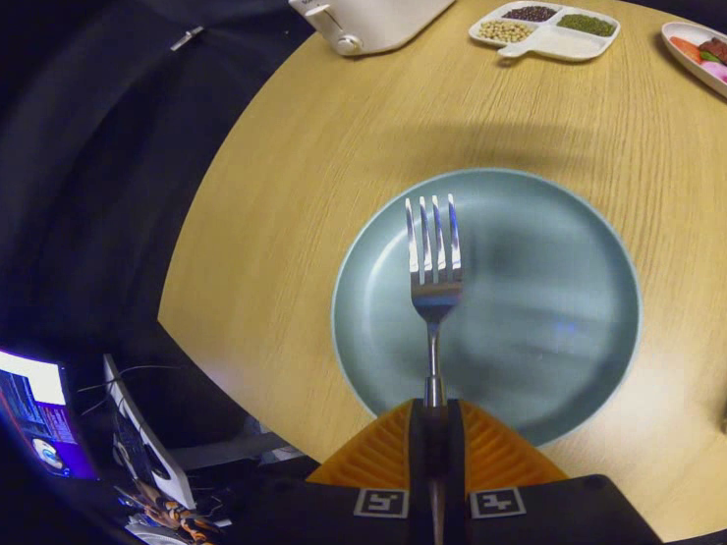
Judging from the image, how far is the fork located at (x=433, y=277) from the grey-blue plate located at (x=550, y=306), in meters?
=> Close to 0.084 meters.
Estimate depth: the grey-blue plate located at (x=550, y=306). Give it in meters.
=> It's about 0.177 meters away.
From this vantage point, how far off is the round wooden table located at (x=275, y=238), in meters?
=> Its depth is about 0.327 meters.
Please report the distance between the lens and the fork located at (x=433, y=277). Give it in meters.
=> 0.164 meters or so.
